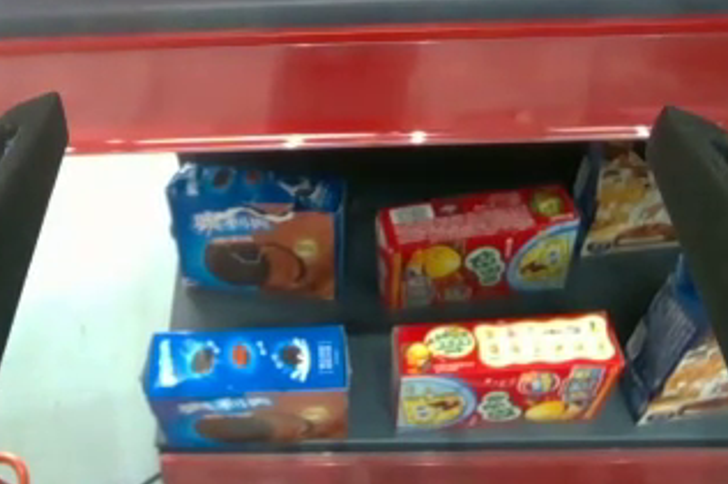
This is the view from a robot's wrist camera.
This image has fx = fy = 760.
Q1. Give an estimate of the overall length of the orange box near (489, 372). Reply in plain English.
A1. 142 millimetres end to end.

Q2. Report the depth value at the orange box near (489, 372). Reply in plain English.
A2. The camera is 460 millimetres from the orange box near (489, 372).

